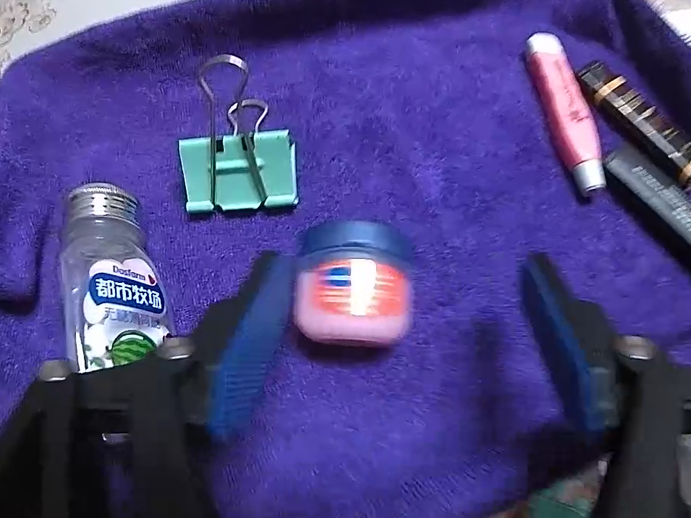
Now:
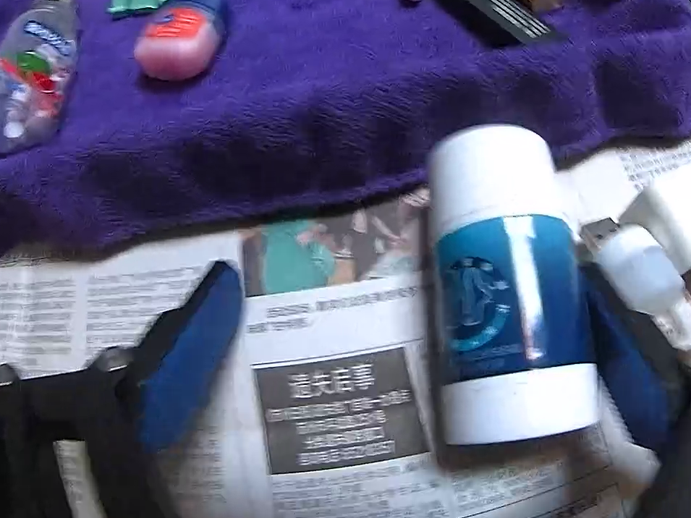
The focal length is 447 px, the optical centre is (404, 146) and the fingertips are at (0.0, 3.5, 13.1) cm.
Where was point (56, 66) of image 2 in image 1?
[162, 347]
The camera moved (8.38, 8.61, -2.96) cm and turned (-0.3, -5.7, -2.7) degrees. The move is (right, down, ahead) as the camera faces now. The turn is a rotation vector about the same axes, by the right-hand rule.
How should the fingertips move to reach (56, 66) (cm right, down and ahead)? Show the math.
Same point in image 1: (162, 347)
Lens distortion: too large to triangulate
Depth by eye: about 14.4 cm
Right of the camera: about -14.7 cm
Down from the camera: about -3.4 cm
Offset = (right, down, depth) - fingertips = (-14.7, -3.4, 14.4) - (0.0, 3.5, 13.1) = (-14.7, -6.9, 1.3) cm
Between the fingers? no
